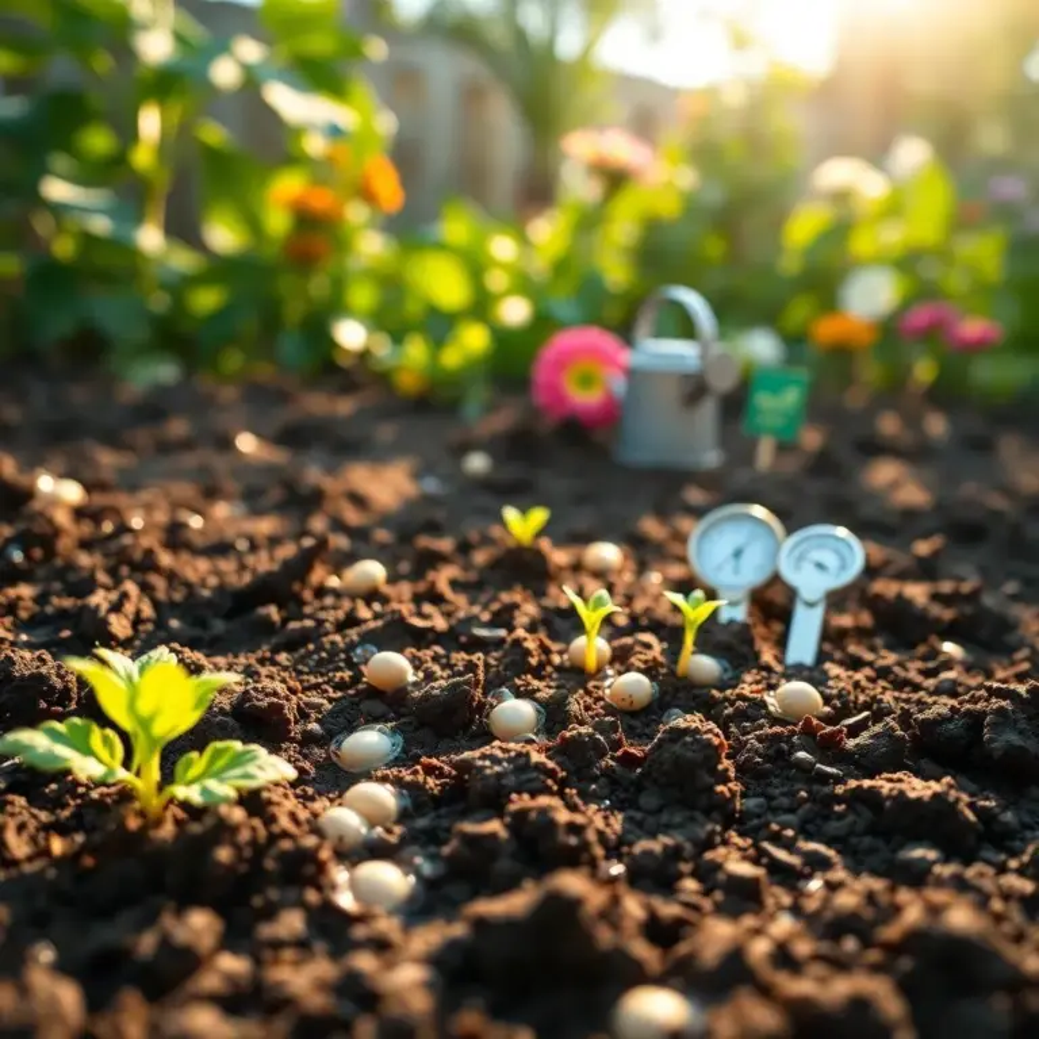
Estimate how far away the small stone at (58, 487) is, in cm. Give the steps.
Edge pixels: (35, 481), (87, 499)
Actual span ~ 2.3 cm
Apparent span = sqrt((87 - 35)**2 + (499 - 481)**2) = 55 px
Focal length ~ 1160 px
Distance = focal length * actual span / apparent span = 1160 * 2.3 / 55 = 48.5 cm
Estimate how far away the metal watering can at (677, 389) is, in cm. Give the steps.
Edge pixels: (689, 287), (661, 468)
Actual span ~ 9.6 cm
Apparent span = sqrt((689 - 661)**2 + (468 - 287)**2) = 183 px
Distance = focal length * actual span / apparent span = 1160 * 9.6 / 183 = 60.9 cm
